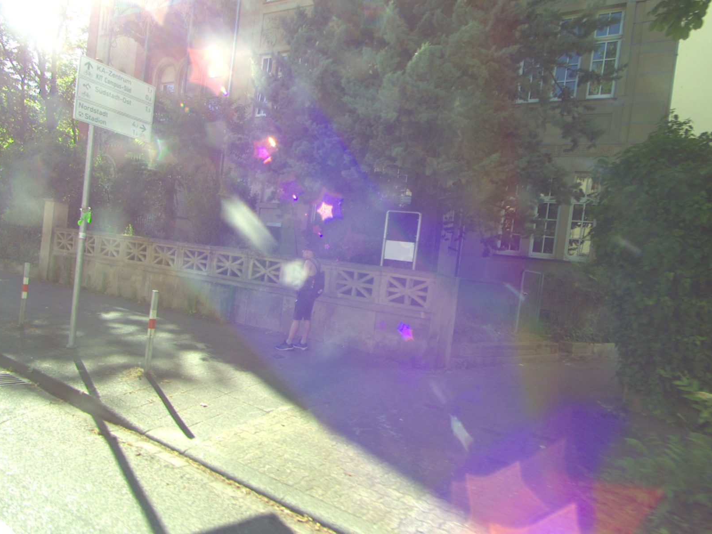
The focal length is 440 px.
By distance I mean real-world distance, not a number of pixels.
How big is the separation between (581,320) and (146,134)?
934 centimetres

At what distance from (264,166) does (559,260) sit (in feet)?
26.0

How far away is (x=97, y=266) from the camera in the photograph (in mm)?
10308

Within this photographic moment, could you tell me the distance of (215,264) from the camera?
8767mm

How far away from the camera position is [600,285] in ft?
32.1

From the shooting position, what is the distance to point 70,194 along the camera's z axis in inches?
482

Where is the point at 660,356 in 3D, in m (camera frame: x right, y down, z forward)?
(3.51, 1.00, 5.13)

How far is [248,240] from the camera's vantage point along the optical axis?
460 inches

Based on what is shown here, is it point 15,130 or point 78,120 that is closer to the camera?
point 78,120

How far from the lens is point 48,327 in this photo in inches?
254

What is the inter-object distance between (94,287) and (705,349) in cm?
1146

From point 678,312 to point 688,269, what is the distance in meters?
0.51

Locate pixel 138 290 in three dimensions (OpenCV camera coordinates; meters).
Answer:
(-4.86, 0.51, 9.67)

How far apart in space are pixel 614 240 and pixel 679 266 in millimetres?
701

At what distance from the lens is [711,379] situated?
193 inches

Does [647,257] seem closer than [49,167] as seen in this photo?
Yes

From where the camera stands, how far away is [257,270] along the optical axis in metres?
8.31

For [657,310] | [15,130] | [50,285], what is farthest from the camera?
[15,130]

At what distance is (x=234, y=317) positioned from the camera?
27.5 ft

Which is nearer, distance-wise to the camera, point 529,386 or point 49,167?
point 529,386

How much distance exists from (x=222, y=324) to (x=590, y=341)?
797 cm

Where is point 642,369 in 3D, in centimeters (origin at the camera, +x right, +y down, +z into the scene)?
(344, 119, 534)

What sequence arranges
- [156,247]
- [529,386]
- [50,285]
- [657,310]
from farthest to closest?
[50,285]
[156,247]
[529,386]
[657,310]
